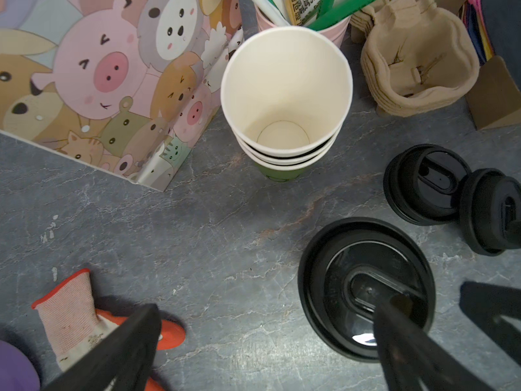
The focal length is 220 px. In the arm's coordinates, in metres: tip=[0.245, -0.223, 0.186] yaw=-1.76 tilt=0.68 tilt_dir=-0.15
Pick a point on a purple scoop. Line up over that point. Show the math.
Purple scoop: pixel (2, 369)
Going straight down, the gripper lands at: (264, 269)
Gap right in the picture ≈ -0.313 m
Gap up in the picture ≈ -0.107 m
Picture right, in the arm's axes = (cos(yaw), sin(yaw)) = (cos(-1.76), sin(-1.76)) = (-0.188, -0.982)
Picture up, in the arm's axes = (-sin(yaw), cos(yaw)) = (0.982, -0.188)
Move = gap right × picture right + gap up × picture up = -0.313 × (-0.188, -0.982) + (-0.107) × (0.982, -0.188) = (-0.046, 0.327) m
Target = tip + move = (0.245, -0.223) + (-0.046, 0.327) = (0.199, 0.104) m
Distance to move = √((-0.046)² + 0.327²) = 0.330 m
Lined up already (within 0.02 m)? 0.330 ≥ 0.02, so no
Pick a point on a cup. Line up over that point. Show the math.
Cup: pixel (286, 88)
Going straight down, the gripper lands at: (264, 269)
Gap right in the picture ≈ 0.021 m
Gap up in the picture ≈ 0.150 m
Picture right, in the arm's axes = (cos(yaw), sin(yaw)) = (cos(-1.76), sin(-1.76)) = (-0.188, -0.982)
Picture up, in the arm's axes = (-sin(yaw), cos(yaw)) = (0.982, -0.188)
Move = gap right × picture right + gap up × picture up = 0.021 × (-0.188, -0.982) + 0.150 × (0.982, -0.188) = (0.143, -0.049) m
Target = tip + move = (0.245, -0.223) + (0.143, -0.049) = (0.388, -0.272) m
Distance to move = √(0.143² + (-0.049)²) = 0.151 m
Lined up already (within 0.02 m)? 0.151 ≥ 0.02, so no
